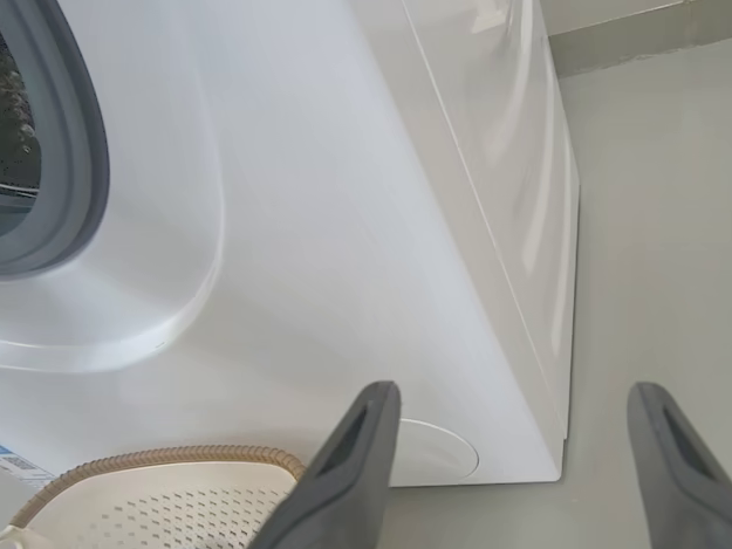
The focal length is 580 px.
Give me the depth of pixel <84, 266>. I need it in centimeters. Format: JSON
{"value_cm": 39.2}
Give an estimate of the distance between pixel <609, 466> and pixel <66, 519>. I need it in centimeters. Format: JSON
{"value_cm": 44.6}
Please compute the straight-line distance between pixel <72, 217> and pixel <326, 173>. I need it in centimeters. Format: JSON
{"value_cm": 16.9}
So how far away from us is pixel <72, 217> in this picture? I need it in centimeters. Format: JSON
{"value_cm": 35.4}
Check: pixel <627, 107> nearer than 160 cm to camera? Format: JSON
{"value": true}
Could you check which is nearer to the camera, pixel <66, 519> or pixel <609, 466>? Format: JSON
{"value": "pixel <609, 466>"}
Is pixel <326, 173> in excess of 40 cm from the lens? Format: JSON
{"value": false}
